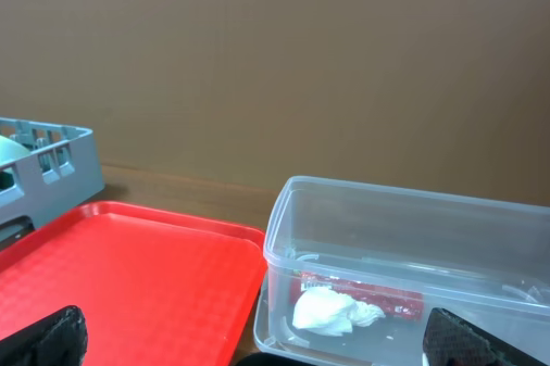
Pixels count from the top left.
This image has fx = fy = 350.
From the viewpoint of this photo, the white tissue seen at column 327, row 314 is 28.8cm away.
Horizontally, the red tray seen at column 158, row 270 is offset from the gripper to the left.
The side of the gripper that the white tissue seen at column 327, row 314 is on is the right.
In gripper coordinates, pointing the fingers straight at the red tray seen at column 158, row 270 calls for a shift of 11.4cm to the left and 17.8cm down.
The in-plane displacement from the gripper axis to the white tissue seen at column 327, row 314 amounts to 5.8cm to the right and 13.8cm down.
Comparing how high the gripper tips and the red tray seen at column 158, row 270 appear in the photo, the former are lower.
